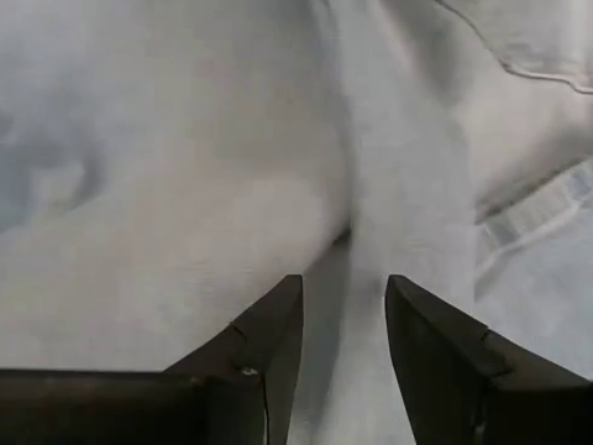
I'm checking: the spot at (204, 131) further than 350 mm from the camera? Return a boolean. false
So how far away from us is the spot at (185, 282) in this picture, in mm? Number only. 165
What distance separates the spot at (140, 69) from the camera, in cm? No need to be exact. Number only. 19
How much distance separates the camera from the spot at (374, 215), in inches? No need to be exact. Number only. 6
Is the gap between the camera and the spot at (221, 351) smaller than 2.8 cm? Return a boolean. false
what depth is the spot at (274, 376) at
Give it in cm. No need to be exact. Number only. 7
